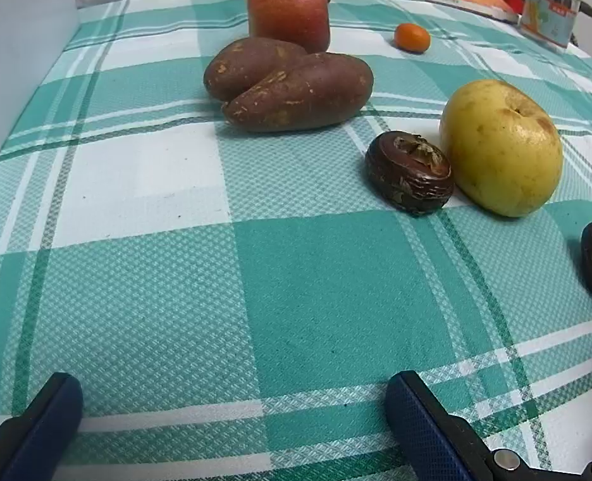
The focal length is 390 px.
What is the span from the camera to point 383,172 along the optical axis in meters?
0.163

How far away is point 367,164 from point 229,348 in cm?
10.2

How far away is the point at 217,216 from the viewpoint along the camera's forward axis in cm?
15.4

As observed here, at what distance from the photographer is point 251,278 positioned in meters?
0.135

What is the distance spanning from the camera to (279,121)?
18.5cm

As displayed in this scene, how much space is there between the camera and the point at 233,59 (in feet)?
0.610

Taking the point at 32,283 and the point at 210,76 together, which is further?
the point at 210,76

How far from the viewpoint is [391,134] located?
17.2 cm

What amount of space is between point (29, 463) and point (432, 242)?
15.8cm

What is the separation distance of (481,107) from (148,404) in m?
0.176

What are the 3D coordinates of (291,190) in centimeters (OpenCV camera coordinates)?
(-0.2, -2.2, 16.8)

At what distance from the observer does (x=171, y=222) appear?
150mm

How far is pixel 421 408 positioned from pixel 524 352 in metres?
0.066

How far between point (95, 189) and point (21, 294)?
6.1cm

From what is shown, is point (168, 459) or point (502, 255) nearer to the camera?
point (168, 459)

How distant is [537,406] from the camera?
11.2cm

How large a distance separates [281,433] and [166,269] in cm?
7.0

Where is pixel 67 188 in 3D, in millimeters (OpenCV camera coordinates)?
(-106, -27, 160)

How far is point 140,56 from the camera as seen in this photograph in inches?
10.43

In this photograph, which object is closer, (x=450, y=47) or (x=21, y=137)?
(x=21, y=137)

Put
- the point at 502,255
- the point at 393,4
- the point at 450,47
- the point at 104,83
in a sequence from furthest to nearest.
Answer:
the point at 393,4
the point at 450,47
the point at 104,83
the point at 502,255

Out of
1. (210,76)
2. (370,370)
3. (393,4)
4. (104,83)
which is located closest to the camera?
(370,370)

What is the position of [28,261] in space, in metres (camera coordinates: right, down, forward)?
(-0.107, 0.007, 0.130)
